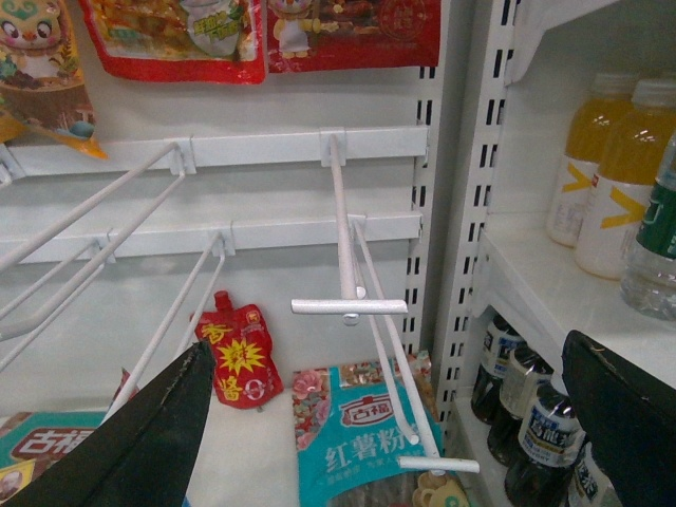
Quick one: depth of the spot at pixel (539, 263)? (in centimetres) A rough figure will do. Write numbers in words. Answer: Forty-seven centimetres.
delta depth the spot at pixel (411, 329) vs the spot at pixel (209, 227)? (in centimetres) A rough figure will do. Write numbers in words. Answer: Sixteen centimetres.
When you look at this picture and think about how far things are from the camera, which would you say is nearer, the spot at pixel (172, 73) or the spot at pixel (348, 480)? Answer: The spot at pixel (172, 73).
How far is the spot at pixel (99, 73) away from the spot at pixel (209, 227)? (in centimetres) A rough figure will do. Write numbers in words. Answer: Eighteen centimetres.
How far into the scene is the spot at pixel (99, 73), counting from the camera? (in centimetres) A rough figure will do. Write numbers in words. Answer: Forty centimetres.
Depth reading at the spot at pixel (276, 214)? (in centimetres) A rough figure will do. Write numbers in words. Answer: Forty-nine centimetres.
